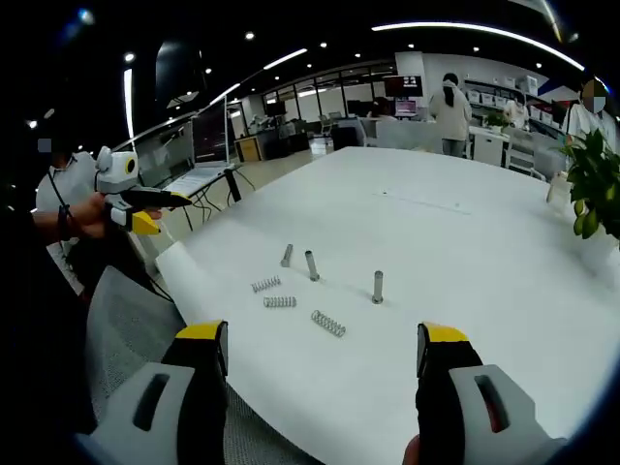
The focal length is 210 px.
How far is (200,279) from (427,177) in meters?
0.76

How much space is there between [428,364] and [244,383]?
23.9cm

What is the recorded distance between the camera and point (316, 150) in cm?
477.7

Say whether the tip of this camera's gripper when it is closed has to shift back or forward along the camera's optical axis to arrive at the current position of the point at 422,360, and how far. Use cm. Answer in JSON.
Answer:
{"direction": "back", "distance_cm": 4.8}

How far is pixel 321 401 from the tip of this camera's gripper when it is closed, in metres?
0.14

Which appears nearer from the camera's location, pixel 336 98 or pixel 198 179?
pixel 198 179

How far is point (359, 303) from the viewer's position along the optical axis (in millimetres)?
290

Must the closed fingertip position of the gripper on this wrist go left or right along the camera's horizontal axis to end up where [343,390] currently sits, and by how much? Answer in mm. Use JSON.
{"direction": "right", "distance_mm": 25}

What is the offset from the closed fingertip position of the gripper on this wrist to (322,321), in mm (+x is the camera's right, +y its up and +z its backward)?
(1, -57, -146)

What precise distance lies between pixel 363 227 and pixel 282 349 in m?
0.31

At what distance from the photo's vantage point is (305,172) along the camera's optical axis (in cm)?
86.8

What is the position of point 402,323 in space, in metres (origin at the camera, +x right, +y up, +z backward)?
(0.115, -0.118, -0.247)

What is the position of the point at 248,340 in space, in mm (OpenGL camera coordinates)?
(-103, -153, -262)

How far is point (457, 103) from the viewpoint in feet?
5.09

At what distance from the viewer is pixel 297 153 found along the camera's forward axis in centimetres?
491.6

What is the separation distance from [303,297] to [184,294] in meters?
0.27

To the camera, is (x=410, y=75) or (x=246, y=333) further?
(x=410, y=75)

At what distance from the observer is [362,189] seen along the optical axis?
0.62m

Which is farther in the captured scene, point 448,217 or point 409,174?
point 409,174

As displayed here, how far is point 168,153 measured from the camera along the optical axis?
14.373ft

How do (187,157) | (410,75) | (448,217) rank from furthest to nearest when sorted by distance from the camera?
(187,157)
(410,75)
(448,217)

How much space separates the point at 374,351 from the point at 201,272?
0.39 m

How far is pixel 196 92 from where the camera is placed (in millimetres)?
3796

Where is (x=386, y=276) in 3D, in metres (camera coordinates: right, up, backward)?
(0.112, -0.066, -0.322)

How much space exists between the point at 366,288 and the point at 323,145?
526.1cm

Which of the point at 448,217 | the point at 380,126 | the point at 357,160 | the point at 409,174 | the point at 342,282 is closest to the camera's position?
the point at 342,282

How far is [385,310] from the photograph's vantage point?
0.888 ft
